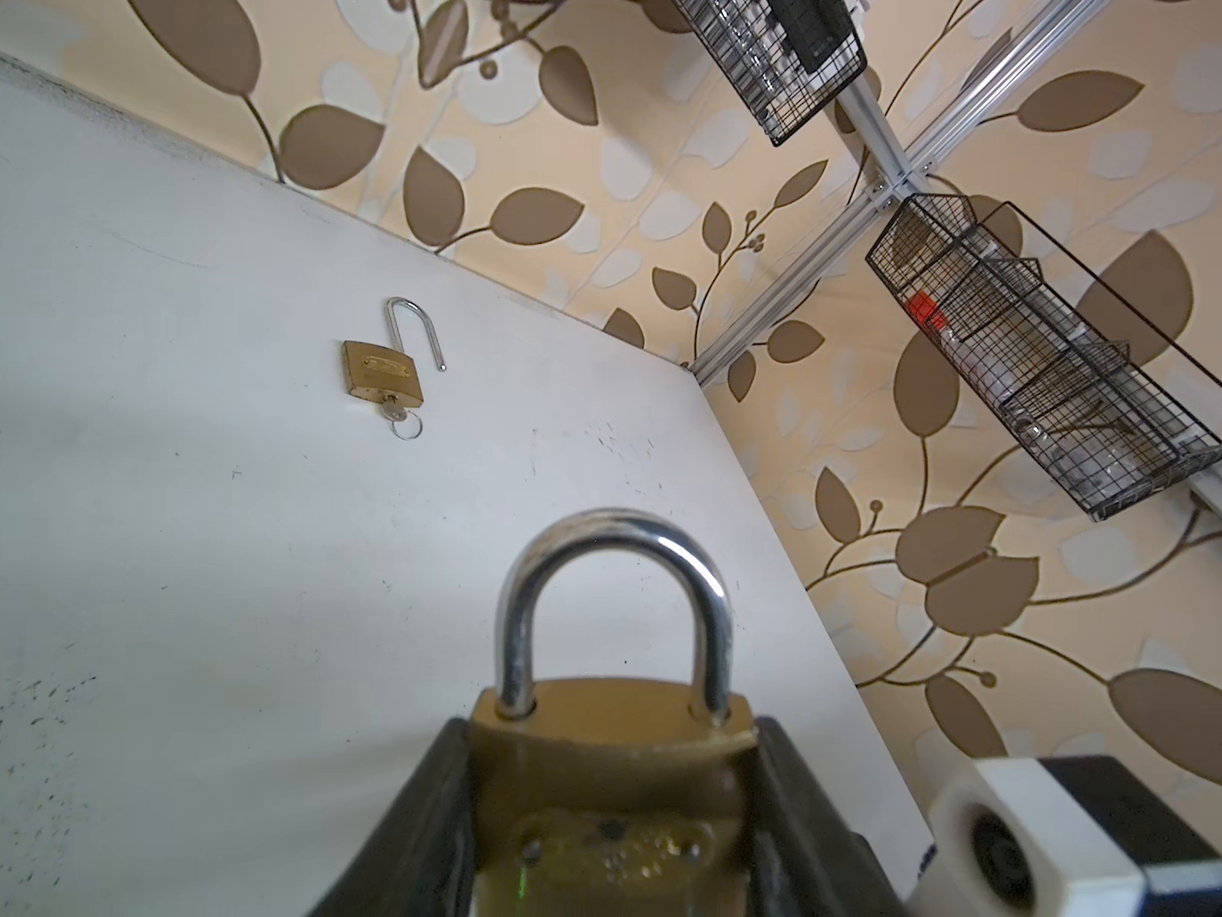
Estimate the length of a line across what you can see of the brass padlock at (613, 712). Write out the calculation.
True size ≈ 4.6 cm
Edges: (472, 715), (750, 710)
Size in the image = sqrt((750 - 472)^2 + (715 - 710)^2) = 278 px
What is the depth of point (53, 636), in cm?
21.6
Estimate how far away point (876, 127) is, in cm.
66.0
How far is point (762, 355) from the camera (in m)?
0.89
